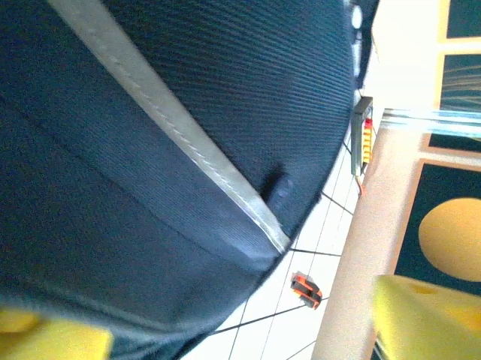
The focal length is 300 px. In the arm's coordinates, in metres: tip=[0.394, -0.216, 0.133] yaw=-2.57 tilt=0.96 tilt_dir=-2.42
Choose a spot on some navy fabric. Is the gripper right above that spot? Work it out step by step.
Navy fabric: pixel (259, 69)
Spot straight below the gripper: (186, 262)
Error right in the image ≈ 0.039 m
Error up in the image ≈ 0.066 m
Image right, in the arm's axes = (cos(yaw), sin(yaw)) = (cos(-2.57), sin(-2.57)) = (-0.841, -0.541)
Image up, in the arm's axes = (-sin(yaw), cos(yaw)) = (0.541, -0.841)
Move = error right · image right + error up · image up = 0.039 · (-0.841, -0.541) + 0.066 · (0.541, -0.841) = (0.003, -0.077) m
New position = tip + move = (0.394, -0.216) + (0.003, -0.077) = (0.397, -0.293) m
Length of the move = √(0.003² + (-0.077)²) = 0.077 m
Lined up (within 0.02 m)? 0.077 ≥ 0.02, so no
